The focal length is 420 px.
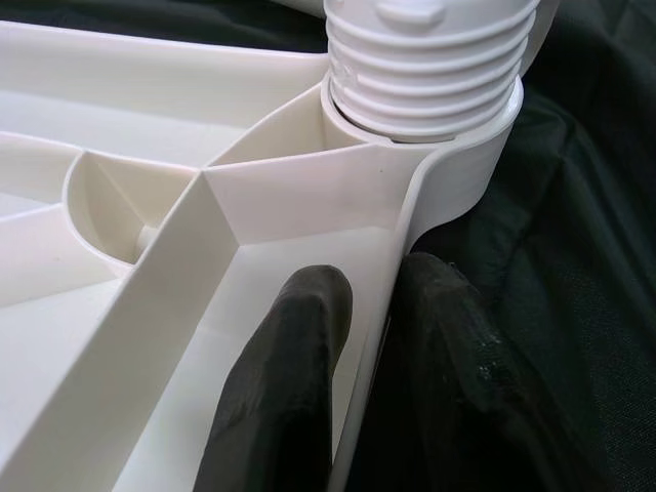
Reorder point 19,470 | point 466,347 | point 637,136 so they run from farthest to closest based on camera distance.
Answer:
point 637,136, point 19,470, point 466,347

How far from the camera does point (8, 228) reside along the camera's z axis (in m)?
0.126

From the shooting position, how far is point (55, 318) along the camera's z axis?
13.6 cm

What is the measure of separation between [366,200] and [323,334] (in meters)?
0.057

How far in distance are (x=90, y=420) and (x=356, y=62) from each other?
0.319ft

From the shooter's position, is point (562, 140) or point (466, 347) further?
point (562, 140)

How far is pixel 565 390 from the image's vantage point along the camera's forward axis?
0.095m

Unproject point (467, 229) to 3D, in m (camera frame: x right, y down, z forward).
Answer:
(0.040, -0.004, 0.123)

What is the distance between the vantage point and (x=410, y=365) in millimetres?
80

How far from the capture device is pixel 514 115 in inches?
3.99

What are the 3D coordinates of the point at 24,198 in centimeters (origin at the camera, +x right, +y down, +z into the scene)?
(-11.8, -1.7, 15.9)

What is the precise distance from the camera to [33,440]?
0.084m

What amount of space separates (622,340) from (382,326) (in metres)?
0.060

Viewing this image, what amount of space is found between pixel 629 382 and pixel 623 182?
0.061 metres

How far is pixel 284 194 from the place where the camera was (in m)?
0.127

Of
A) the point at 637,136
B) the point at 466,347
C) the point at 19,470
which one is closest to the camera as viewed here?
the point at 466,347

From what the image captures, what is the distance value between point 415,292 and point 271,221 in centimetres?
6.7

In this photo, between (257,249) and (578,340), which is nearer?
(578,340)

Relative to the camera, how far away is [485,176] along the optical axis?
0.368ft

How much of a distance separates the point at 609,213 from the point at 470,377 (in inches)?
3.55

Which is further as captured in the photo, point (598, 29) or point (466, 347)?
point (598, 29)

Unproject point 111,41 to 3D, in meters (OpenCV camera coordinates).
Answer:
(-0.083, -0.075, 0.155)

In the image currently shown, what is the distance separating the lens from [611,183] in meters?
0.123
